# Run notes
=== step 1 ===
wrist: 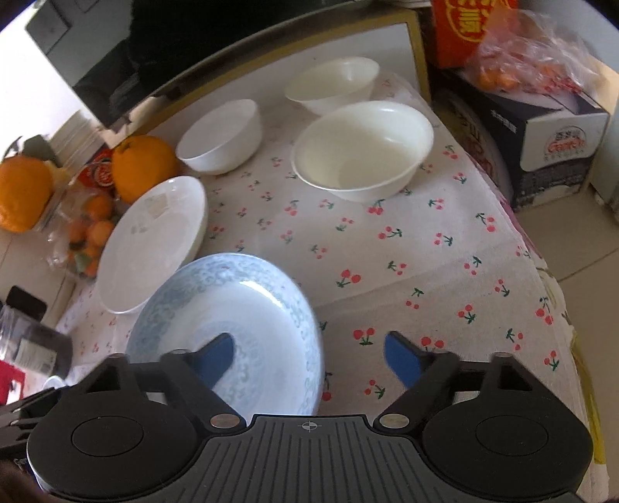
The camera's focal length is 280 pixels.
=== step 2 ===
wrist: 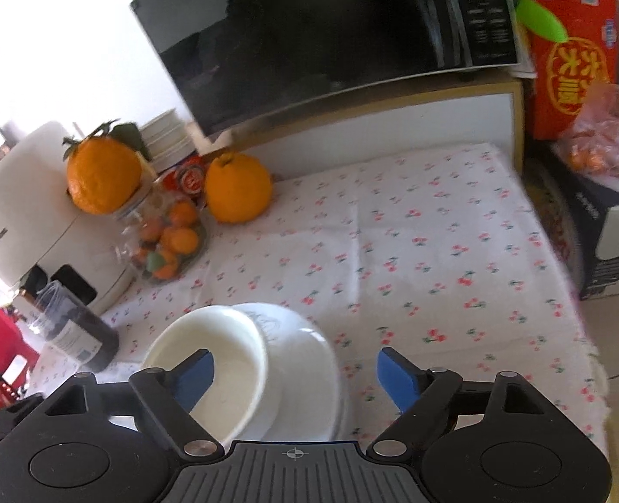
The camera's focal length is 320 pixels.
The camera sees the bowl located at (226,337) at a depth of 22.4 centimetres.
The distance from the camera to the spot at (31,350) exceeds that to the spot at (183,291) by 8.5 centimetres.
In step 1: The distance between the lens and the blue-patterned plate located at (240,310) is 21.1 centimetres.
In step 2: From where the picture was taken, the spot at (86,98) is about 53.6 centimetres away.
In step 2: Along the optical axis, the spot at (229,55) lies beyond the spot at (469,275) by 7.4 centimetres.
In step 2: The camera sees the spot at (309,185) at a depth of 46.3 centimetres.
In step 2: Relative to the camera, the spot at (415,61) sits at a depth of 32.6 centimetres.
